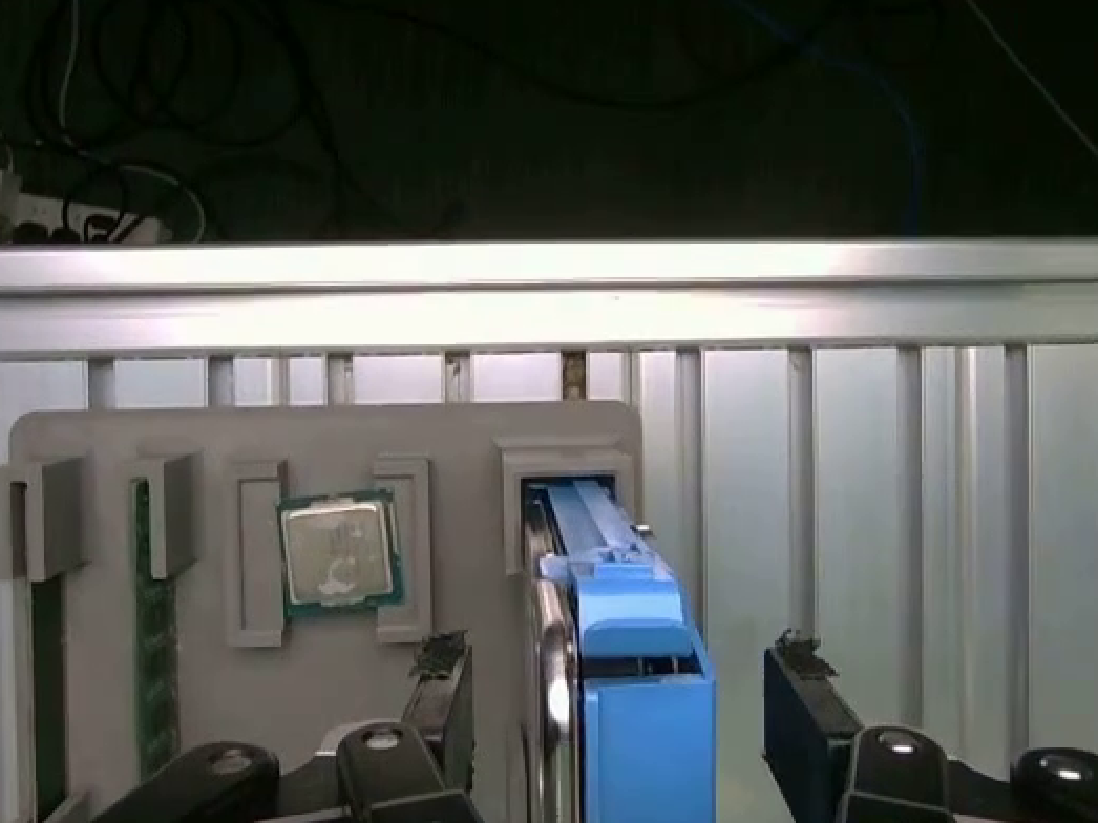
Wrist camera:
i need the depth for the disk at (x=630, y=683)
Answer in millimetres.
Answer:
Approx. 128 millimetres.
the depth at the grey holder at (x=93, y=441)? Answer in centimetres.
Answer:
Approx. 26.5 centimetres.
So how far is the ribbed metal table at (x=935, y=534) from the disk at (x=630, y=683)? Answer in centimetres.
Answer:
Approx. 20.7 centimetres.
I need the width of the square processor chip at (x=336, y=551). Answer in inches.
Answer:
Approx. 1.4 inches.
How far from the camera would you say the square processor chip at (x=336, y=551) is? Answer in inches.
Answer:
Approx. 10.2 inches.
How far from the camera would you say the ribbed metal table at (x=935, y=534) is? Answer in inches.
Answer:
Approx. 11.6 inches.
